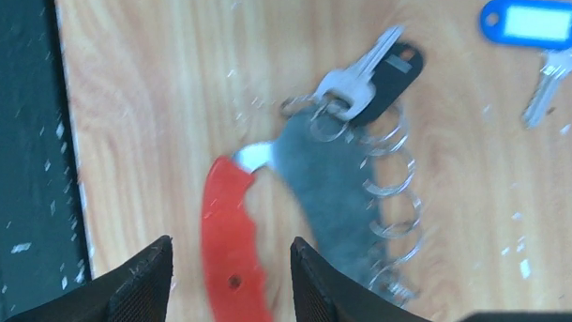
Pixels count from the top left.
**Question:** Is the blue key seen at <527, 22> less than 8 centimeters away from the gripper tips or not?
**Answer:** Nope

